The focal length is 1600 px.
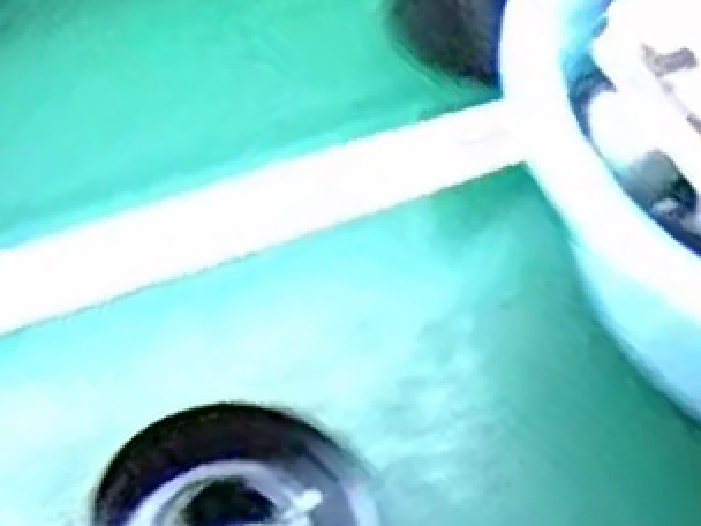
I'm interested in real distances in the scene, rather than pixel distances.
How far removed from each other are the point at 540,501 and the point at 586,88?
0.199 metres

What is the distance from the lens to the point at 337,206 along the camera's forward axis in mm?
823

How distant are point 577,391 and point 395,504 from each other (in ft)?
0.356

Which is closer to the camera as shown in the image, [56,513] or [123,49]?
[56,513]

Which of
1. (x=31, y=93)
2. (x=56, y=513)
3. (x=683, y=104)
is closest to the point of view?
(x=56, y=513)

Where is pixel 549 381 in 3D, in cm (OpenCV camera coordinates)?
(9.4, 5.6, 75.4)

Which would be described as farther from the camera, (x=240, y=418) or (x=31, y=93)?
(x=31, y=93)

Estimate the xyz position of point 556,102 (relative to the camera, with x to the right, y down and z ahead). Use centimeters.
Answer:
(10.0, -7.8, 77.2)

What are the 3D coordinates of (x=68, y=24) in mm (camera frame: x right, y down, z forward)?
(-170, -144, 967)

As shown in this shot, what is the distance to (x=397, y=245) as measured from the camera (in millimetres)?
808

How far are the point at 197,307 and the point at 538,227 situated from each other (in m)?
0.185

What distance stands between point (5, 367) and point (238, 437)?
0.119 meters

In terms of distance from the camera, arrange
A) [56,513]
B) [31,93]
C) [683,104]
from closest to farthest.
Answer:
[56,513], [683,104], [31,93]

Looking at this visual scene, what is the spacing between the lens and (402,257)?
0.799m

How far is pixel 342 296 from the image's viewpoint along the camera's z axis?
0.776m

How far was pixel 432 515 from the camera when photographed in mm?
715

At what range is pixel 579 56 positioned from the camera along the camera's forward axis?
30.48 inches

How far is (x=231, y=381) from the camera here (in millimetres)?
725

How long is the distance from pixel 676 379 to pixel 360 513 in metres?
0.153

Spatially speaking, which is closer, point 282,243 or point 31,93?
point 282,243

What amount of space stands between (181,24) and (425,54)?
20.3cm

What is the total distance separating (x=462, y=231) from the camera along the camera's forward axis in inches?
32.26

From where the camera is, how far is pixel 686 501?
747mm
